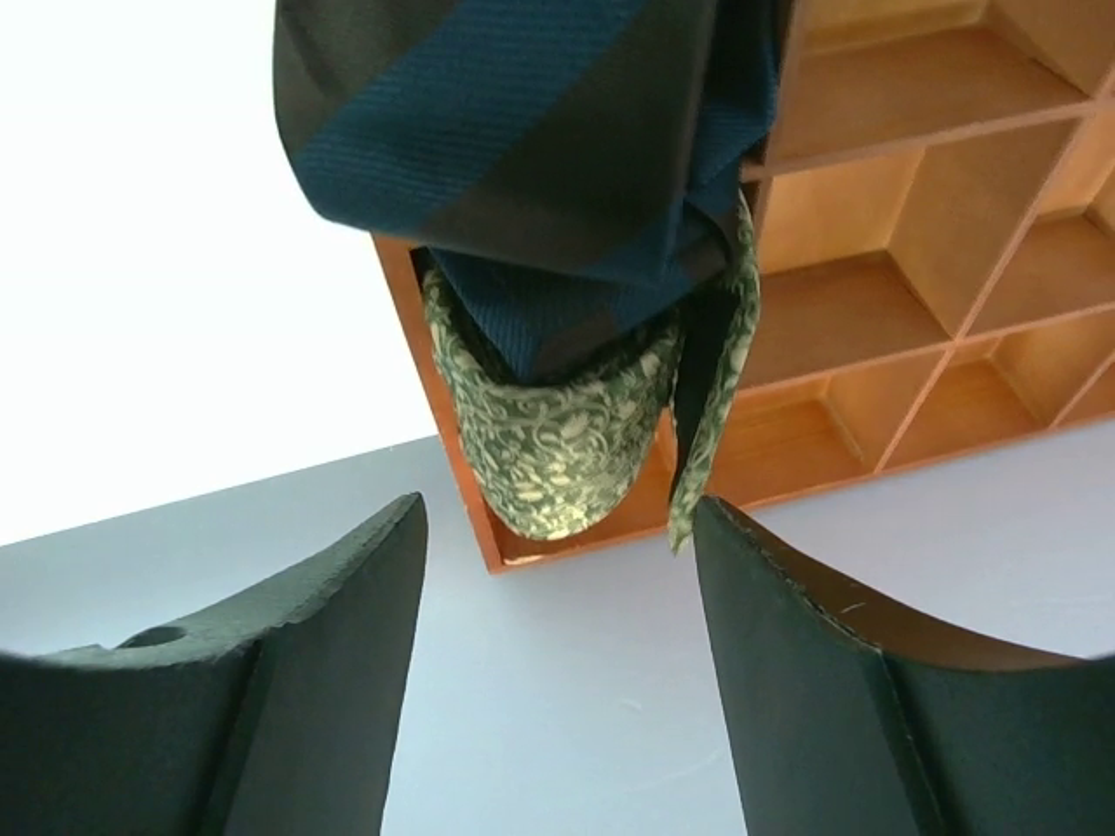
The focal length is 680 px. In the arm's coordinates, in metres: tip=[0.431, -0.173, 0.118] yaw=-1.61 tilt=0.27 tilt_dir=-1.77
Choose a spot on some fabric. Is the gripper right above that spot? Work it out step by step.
Fabric: pixel (554, 451)
Where the gripper would land: (551, 473)
Gap right in the picture ≈ 0.001 m
Gap up in the picture ≈ 0.007 m
Picture right, in the arm's axes = (cos(yaw), sin(yaw)) = (cos(-1.61), sin(-1.61)) = (-0.039, -0.999)
Picture up, in the arm's axes = (-sin(yaw), cos(yaw)) = (0.999, -0.039)
Move = gap right × picture right + gap up × picture up = 0.001 × (-0.039, -0.999) + 0.007 × (0.999, -0.039) = (0.007, -0.001) m
Target = tip + move = (0.431, -0.173) + (0.007, -0.001) = (0.438, -0.174) m
Distance to move = √(0.007² + (-0.001)²) = 0.007 m
Lined up (within 0.02 m)? 0.007 < 0.02, so yes
